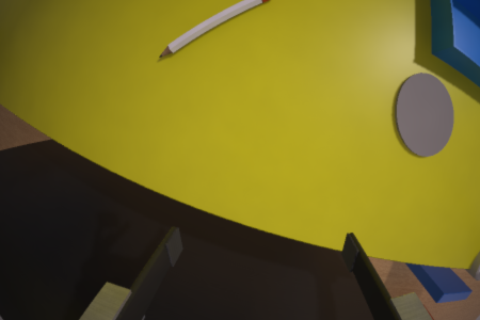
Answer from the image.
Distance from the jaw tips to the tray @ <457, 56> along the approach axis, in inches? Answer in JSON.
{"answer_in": 2.1}
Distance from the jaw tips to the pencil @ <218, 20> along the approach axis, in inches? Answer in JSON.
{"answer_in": 3.0}
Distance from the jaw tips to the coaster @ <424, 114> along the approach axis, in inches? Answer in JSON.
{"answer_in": 2.8}
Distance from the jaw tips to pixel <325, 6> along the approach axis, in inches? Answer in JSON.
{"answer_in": 3.3}
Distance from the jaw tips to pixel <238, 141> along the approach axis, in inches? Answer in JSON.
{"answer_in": 3.1}
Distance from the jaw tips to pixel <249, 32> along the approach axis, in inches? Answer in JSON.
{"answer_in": 3.3}
